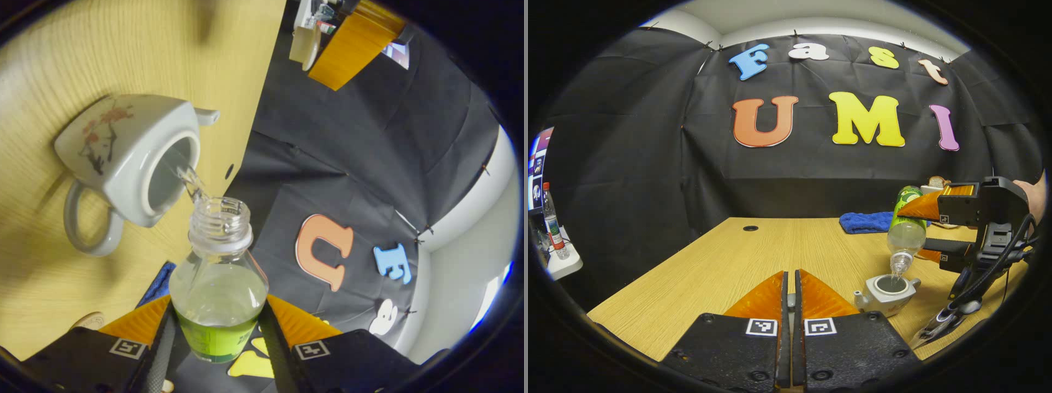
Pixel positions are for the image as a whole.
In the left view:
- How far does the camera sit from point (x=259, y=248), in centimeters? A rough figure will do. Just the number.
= 73
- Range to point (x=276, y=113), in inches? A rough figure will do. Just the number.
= 39
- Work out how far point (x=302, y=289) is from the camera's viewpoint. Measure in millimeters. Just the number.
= 702
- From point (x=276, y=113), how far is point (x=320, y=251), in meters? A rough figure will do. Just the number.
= 0.82
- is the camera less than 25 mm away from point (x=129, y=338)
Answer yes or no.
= no
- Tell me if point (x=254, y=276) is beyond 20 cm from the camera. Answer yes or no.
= no
